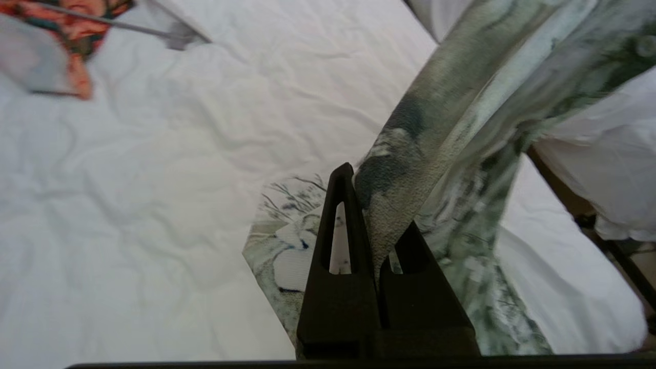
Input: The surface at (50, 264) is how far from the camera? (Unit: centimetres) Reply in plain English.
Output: The camera is separated from the surface at (50, 264) by 41.5 centimetres.
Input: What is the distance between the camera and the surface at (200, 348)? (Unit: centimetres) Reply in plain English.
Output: The range from the camera to the surface at (200, 348) is 41.3 centimetres.
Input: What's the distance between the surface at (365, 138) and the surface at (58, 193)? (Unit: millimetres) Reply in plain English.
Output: The surface at (58, 193) lies at a distance from the surface at (365, 138) of about 468 millimetres.
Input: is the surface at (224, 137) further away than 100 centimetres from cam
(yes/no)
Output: no
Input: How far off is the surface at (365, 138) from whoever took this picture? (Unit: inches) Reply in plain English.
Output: The surface at (365, 138) appears at a camera distance of 23.6 inches.
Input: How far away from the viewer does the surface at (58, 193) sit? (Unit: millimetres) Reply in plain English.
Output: From the viewpoint of this photo, the surface at (58, 193) is 449 millimetres away.
